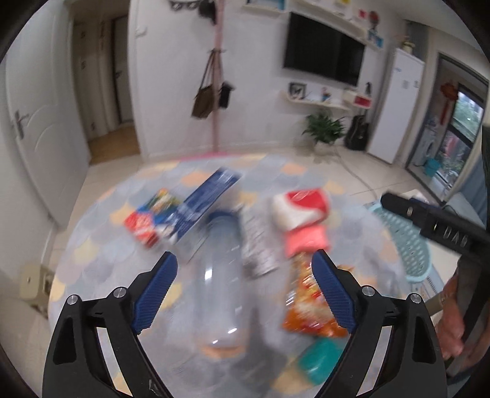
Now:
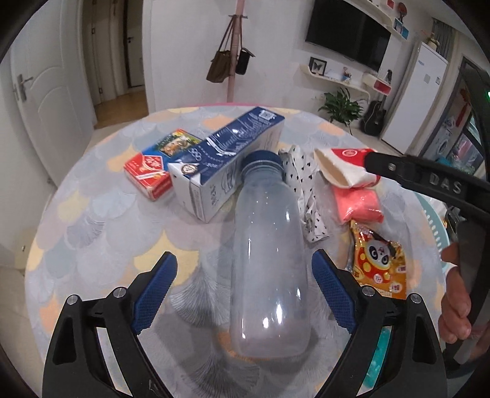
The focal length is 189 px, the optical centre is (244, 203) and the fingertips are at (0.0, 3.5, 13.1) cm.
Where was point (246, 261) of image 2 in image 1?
[208, 288]
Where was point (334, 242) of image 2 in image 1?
[283, 272]
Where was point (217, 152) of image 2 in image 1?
[189, 214]
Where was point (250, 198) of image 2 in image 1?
[212, 245]
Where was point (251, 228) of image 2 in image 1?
[212, 265]
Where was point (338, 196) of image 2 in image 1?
[288, 235]
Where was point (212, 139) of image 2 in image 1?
[185, 203]
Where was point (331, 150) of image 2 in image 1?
[284, 196]
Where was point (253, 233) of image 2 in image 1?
[213, 269]
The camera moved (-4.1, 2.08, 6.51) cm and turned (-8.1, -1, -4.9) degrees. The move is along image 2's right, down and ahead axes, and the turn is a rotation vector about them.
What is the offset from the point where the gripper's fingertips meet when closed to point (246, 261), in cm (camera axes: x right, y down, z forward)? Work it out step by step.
Same point in image 1: (208, 288)
Lens distortion: too large to triangulate
Estimated depth: about 10.2 cm
Right of the camera: about 0.1 cm
Down from the camera: about 3.3 cm
Offset = (right, down, depth) - fingertips = (0.1, 3.3, 10.2) - (0.0, 3.5, 13.1) = (0.1, -0.2, -2.9) cm
Between the fingers? maybe
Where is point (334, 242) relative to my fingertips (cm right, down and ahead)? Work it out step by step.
Same point in image 1: (283, 272)
Lens distortion: too large to triangulate
Estimated depth: about 16.6 cm
Right of the camera: about 8.7 cm
Down from the camera: about 3.8 cm
Offset = (right, down, depth) - fingertips = (8.7, 3.8, 16.6) - (0.0, 3.5, 13.1) = (8.7, 0.3, 3.5) cm
Between the fingers? no
